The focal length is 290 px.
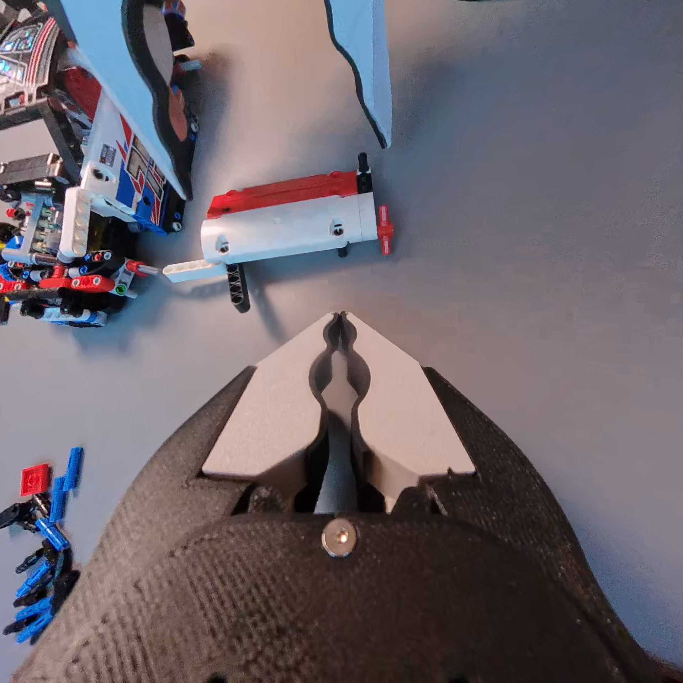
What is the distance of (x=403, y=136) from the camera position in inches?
6.73

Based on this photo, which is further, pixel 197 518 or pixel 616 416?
pixel 616 416

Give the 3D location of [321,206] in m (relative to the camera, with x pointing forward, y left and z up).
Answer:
(0.153, 0.011, 0.072)

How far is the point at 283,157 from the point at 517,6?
0.163 m

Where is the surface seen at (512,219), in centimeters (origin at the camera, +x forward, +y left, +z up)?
(14.7, -8.8, 6.3)

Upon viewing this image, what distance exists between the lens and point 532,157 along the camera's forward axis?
0.150 meters

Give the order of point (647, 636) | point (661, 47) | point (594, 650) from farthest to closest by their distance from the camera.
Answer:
point (661, 47) → point (647, 636) → point (594, 650)

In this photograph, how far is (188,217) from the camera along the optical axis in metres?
0.198

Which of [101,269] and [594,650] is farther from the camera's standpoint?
[101,269]

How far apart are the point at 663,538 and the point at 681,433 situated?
41mm

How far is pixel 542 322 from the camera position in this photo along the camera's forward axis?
0.439 ft

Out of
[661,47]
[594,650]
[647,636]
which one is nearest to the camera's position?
[594,650]

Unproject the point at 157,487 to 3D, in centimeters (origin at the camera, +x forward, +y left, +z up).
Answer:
(6.1, 3.9, -3.1)

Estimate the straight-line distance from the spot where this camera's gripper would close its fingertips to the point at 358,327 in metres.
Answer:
0.037

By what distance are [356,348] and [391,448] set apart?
43mm

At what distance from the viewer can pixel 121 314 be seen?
19.3 cm

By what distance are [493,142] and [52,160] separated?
0.246m

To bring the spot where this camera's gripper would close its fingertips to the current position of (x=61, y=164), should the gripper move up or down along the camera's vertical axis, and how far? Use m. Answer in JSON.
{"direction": "up", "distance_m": 0.084}

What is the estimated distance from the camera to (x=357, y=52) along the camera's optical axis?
0.116 meters

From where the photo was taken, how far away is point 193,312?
18.0 cm

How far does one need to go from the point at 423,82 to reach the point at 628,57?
0.103 metres

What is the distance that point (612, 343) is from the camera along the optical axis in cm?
12.5

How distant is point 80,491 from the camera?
0.172 m

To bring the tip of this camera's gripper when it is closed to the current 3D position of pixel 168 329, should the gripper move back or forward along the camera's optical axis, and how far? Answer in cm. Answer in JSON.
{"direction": "forward", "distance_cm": 2.9}

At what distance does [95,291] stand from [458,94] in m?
0.246

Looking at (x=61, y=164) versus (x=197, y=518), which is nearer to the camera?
(x=197, y=518)

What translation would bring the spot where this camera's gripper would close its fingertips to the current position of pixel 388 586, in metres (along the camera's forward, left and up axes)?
(-0.108, -0.007, -0.052)
